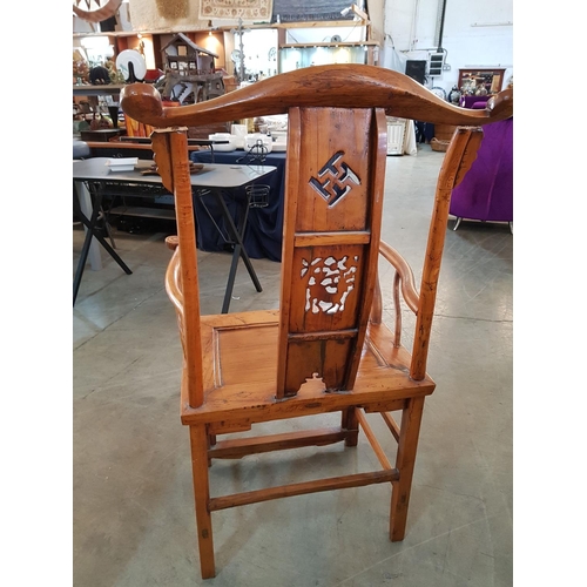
Estimate the distance from the camera to the white table top at (197, 179).
I'd estimate 288 cm.
Which one's nearer, the carved medallion at (335, 180) or the table with black legs at (153, 188)?
The carved medallion is closer to the camera.
How far off is the chair seat at (257, 376) from the table with black legs at (153, 188)?
Around 190 cm, point to point.
Is distance camera to the wooden panel at (329, 242) smaller than 58 cm? Answer yes or no.
no
So how far away from us is the chair seat at (257, 376) in this picture?
Maybe 150 cm.
Where along the depth axis is the spot at (310, 98), counting from the camera?
Roughly 105 cm.
